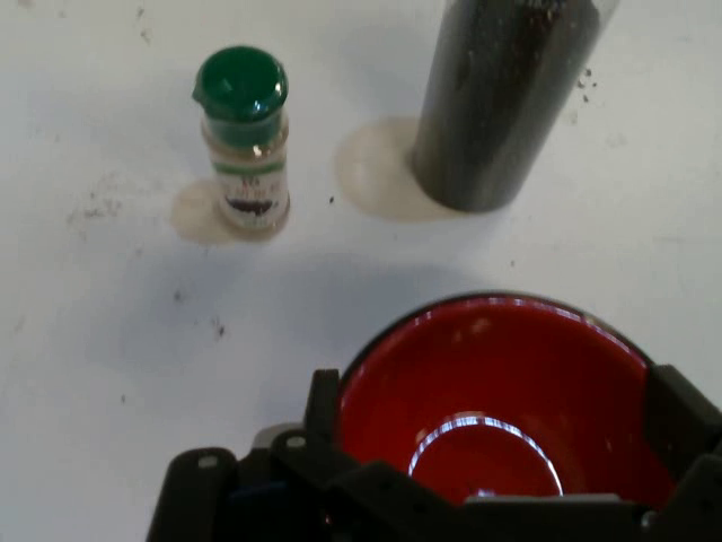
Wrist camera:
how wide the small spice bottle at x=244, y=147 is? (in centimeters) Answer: 3.6
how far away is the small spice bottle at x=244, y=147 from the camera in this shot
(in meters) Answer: 0.292
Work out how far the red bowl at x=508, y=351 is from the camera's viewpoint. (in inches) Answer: 12.1
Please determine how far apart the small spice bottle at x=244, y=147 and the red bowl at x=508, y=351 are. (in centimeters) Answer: 14.7
